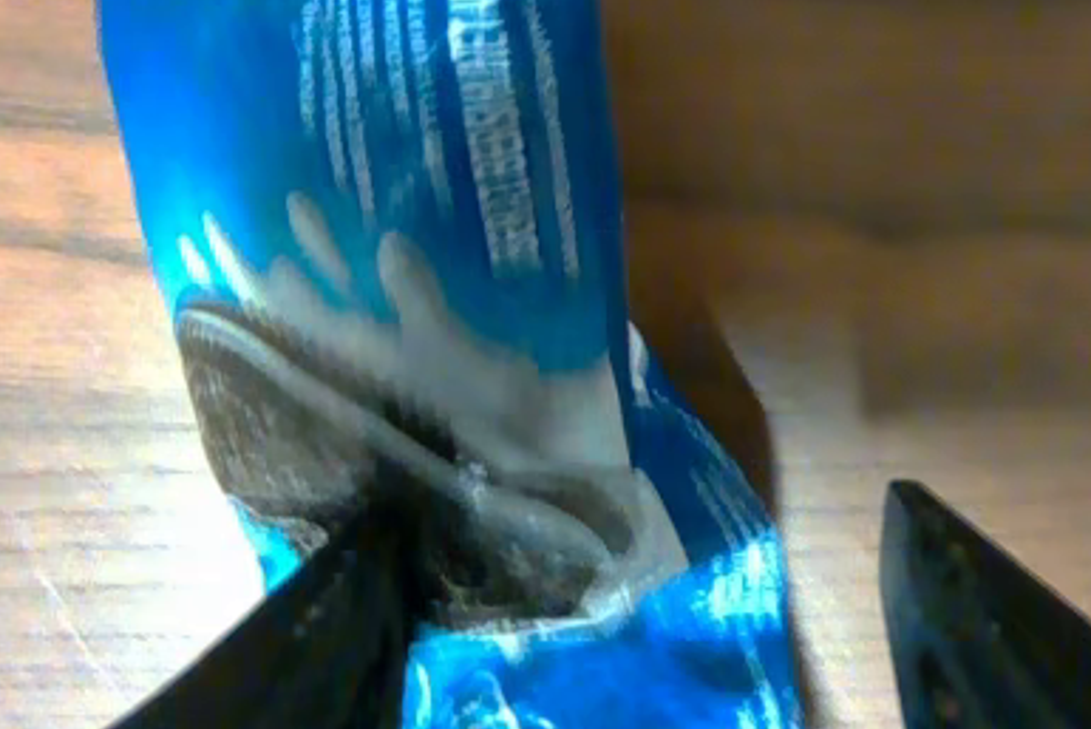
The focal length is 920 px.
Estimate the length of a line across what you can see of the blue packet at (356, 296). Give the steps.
Physical size ~ 4.3 cm
Opposite edges: (183, 355), (618, 209)
Size in pixels = sqrt((618 - 183)**2 + (355 - 209)**2) = 459 px
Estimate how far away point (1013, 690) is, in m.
0.065
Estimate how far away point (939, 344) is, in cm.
10.9
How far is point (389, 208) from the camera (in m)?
0.076
